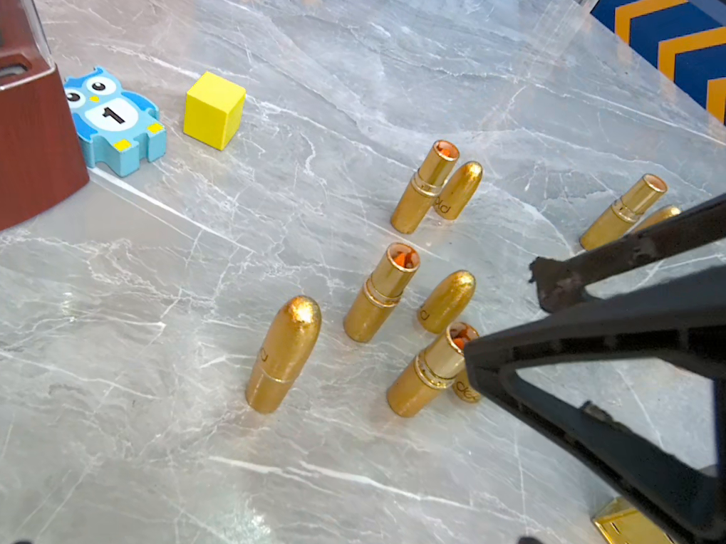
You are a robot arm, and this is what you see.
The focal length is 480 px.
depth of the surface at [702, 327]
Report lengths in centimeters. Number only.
10.8
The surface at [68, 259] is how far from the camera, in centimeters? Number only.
22.4
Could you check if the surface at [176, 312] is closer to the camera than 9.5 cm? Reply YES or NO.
NO
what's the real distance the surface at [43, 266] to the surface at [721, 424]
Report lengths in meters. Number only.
0.255
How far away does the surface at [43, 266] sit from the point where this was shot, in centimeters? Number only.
21.6
